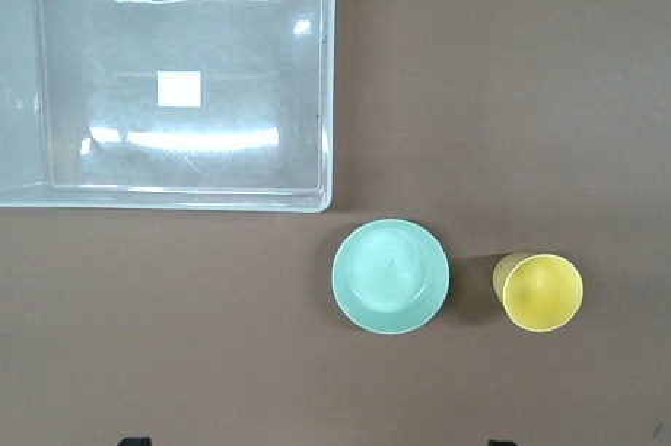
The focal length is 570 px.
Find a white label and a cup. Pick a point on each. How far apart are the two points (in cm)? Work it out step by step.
White label: at (177, 86), depth: about 58.7 cm
Cup: at (540, 287), depth: about 57.1 cm
Difference across the image: about 42.7 cm
Depth difference = 58.7 - 57.1 = 1.6 cm
Distance = sqrt(difference across the image^2 + depth difference^2) = sqrt(42.7^2 + 1.6^2) = 42.7 cm
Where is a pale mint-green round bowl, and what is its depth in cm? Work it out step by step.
Position in the image: (390, 276)
Edges: (331, 276), (448, 276)
Apparent span = 448 - 331 = 117 px
True span: about 12.2 cm
Depth = focal length * true span / apparent span = 570 * 12.2 / 117 = 59.4 cm
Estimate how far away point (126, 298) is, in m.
0.622
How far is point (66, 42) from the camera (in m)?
0.580
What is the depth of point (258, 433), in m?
0.649
